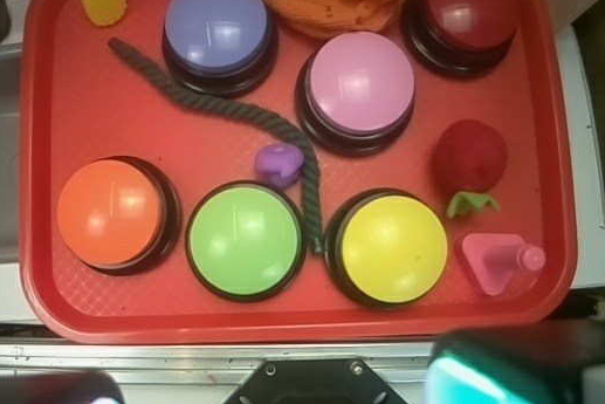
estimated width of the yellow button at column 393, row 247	71mm
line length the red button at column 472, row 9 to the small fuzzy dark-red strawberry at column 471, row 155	107mm
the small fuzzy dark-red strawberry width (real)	48mm
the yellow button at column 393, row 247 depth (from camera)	248mm
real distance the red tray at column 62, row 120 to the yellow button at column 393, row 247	265mm
